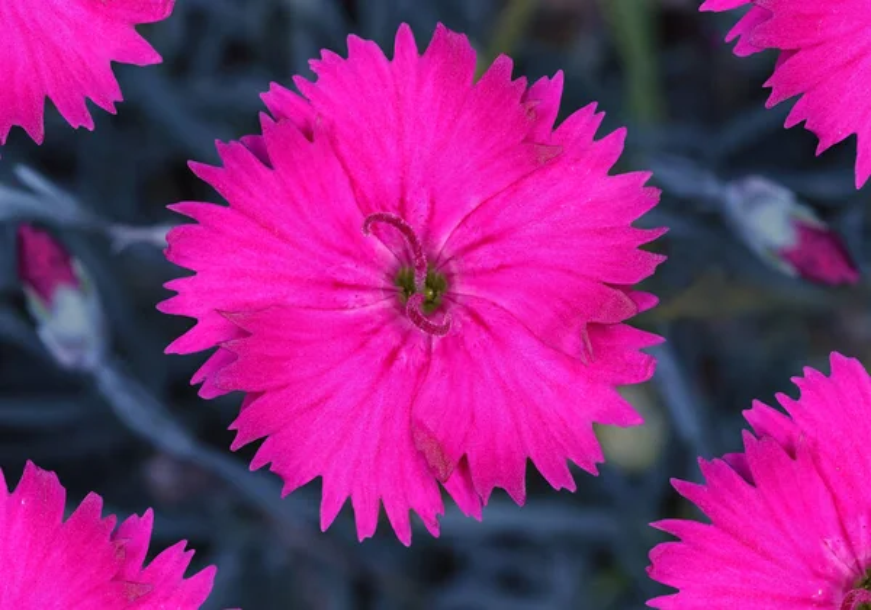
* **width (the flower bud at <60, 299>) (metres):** 0.005
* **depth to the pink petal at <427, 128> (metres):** 0.112
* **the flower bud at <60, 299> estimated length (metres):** 0.011
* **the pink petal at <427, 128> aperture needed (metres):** 0.016
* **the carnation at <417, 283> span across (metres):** 0.032
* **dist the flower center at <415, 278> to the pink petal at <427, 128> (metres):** 0.010
